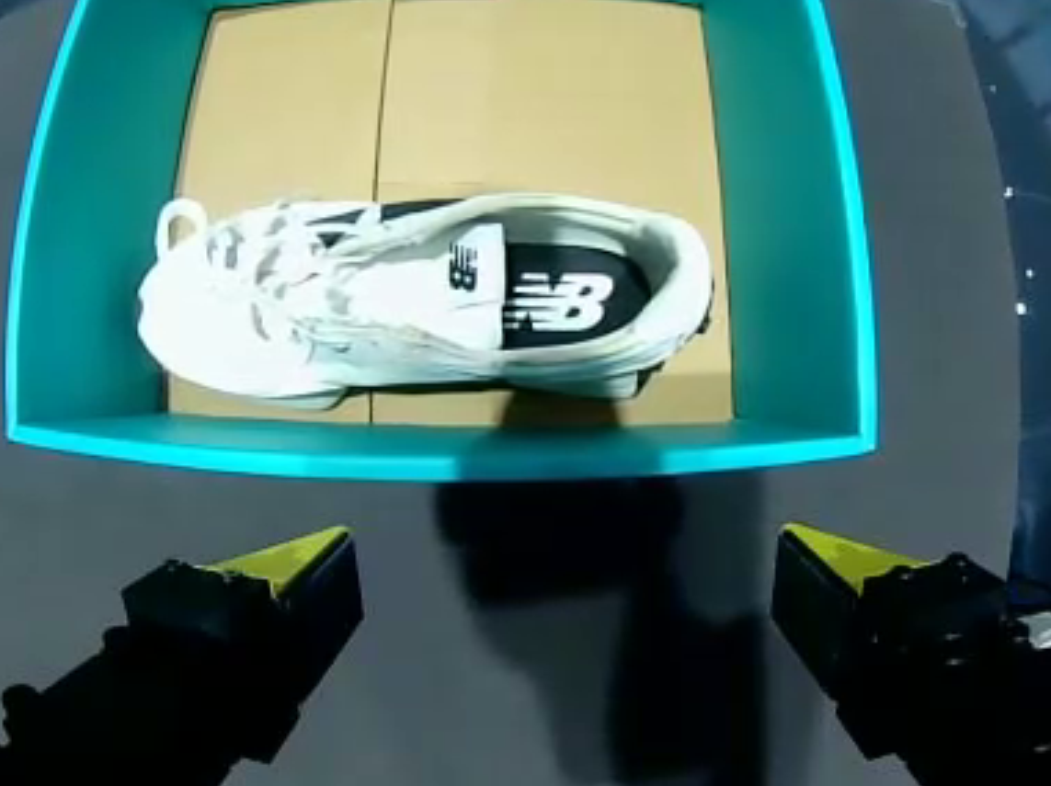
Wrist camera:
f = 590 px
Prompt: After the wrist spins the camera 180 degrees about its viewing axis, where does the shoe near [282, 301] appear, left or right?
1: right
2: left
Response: 1: right

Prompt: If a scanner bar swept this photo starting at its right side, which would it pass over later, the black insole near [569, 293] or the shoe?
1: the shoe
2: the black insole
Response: 1: the shoe

